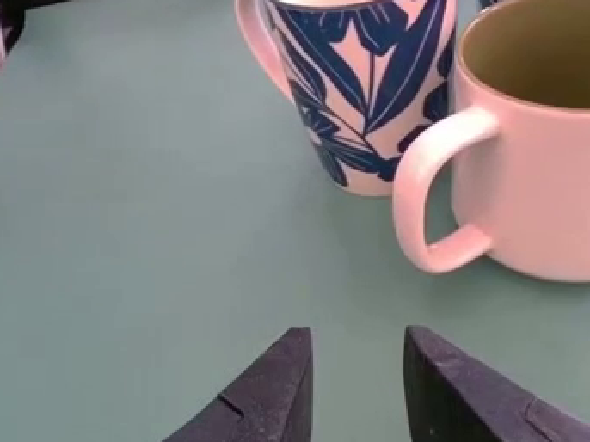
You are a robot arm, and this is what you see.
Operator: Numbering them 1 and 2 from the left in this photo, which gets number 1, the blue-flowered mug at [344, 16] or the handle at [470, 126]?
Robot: The blue-flowered mug.
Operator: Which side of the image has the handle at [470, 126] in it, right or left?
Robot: Right.
